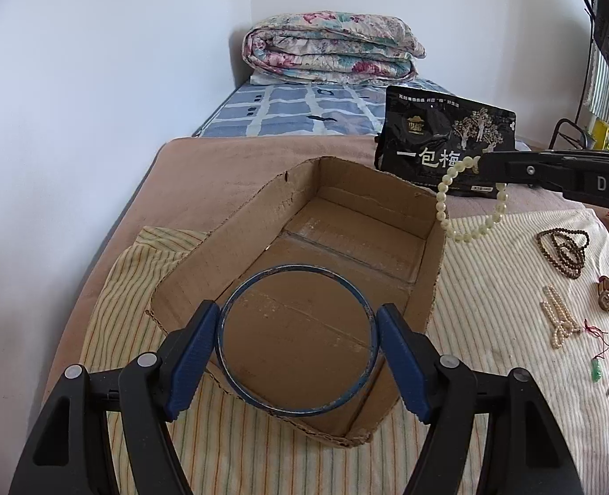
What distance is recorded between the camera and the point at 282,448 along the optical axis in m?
0.16

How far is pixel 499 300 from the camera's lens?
9.53 inches

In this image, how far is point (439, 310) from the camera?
24.2cm

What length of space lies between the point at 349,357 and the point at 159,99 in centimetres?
54.0

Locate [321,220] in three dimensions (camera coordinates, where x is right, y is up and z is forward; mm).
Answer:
(20, 32, 319)

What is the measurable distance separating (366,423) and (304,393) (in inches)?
2.38

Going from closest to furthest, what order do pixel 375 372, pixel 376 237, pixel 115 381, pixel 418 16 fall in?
1. pixel 115 381
2. pixel 375 372
3. pixel 376 237
4. pixel 418 16

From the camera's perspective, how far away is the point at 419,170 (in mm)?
371

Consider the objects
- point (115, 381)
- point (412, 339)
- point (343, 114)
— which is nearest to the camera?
point (115, 381)

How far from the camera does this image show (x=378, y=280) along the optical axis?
0.26 m

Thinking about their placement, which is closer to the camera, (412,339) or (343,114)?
(412,339)

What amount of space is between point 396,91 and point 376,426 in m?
0.39

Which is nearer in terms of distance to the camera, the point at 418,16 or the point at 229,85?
the point at 229,85

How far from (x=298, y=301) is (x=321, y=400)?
9.3cm

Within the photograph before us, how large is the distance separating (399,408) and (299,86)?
3.403ft

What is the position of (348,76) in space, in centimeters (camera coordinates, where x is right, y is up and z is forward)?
(18.4, 68.6, 94.1)

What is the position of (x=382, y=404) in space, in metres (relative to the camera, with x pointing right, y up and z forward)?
(0.050, -0.099, 0.147)

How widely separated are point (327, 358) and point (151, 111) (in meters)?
0.50

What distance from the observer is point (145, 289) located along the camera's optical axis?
249 millimetres

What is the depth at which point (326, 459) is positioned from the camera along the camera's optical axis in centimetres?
15.3

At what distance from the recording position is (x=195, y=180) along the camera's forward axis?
0.40 meters

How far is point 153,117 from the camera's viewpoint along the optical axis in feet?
1.36
